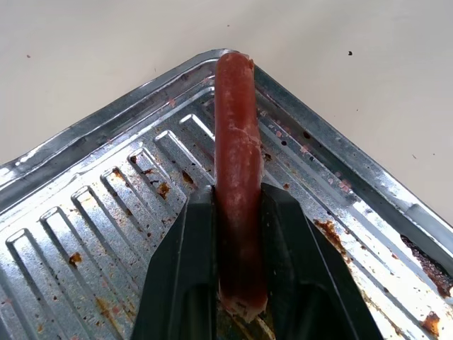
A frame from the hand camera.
Operator: How wide should I open the fingers to get around the sausage at column 238, row 178, in inches? Just the number.
Robot: 0.6
Operator: Compute the depth of the sausage at column 238, row 178 in camera coordinates. (Unit: inches) Just the number.
Robot: 3.4
Operator: How far does the sausage at column 238, row 178 extend at its longest, in inches? Just the number.
Robot: 3.7
